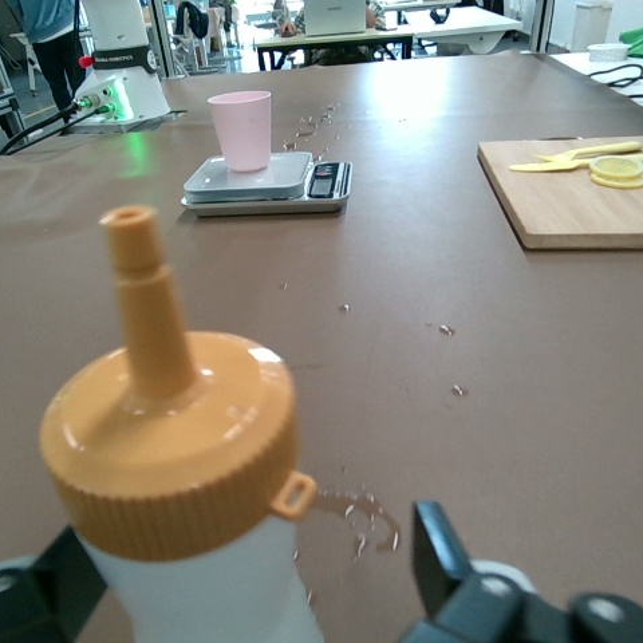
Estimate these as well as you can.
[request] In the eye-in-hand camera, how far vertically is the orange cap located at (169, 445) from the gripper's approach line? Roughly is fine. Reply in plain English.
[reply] That's 5 cm up, gripper frame.
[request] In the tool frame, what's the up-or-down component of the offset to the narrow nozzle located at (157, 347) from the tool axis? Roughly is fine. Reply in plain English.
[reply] Estimate: 6 cm up.
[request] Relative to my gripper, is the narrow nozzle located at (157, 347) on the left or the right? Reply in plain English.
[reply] Left.
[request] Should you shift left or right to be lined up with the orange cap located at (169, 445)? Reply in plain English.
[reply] That's left.
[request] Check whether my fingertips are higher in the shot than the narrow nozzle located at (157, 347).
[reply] No.
